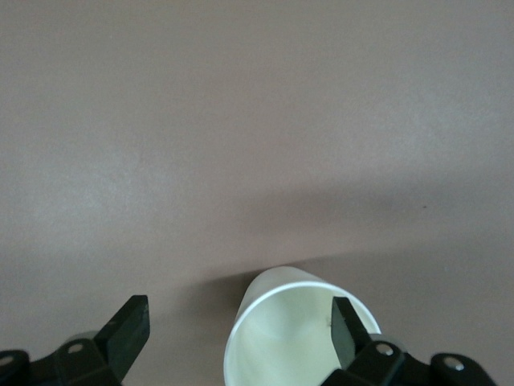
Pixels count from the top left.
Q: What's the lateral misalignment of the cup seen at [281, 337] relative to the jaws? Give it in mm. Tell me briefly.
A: 26 mm to the right, approximately.
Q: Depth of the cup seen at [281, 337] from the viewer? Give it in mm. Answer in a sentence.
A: I'd estimate 218 mm.
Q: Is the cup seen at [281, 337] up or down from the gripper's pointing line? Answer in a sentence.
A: Go down.
